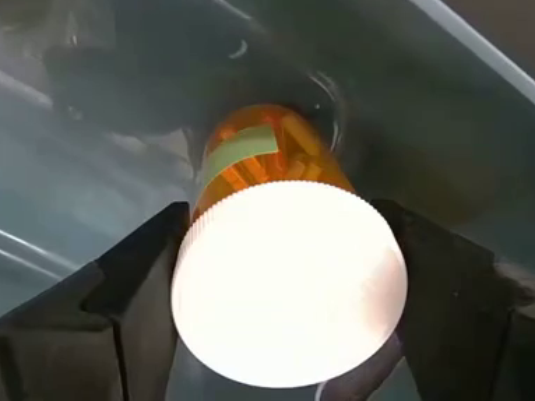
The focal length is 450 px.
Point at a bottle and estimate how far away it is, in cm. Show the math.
Location: (291, 281)
Edge pixels: (190, 226), (405, 282)
Apparent span = √((405 − 190)² + (282 − 226)²) = 222 px
Real span ≈ 4.1 cm
Distance = focal length × real span / apparent span = 450 × 4.1 / 222 = 8.3 cm
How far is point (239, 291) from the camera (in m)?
0.083
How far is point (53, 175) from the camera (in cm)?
15.6
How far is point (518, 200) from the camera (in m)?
0.097
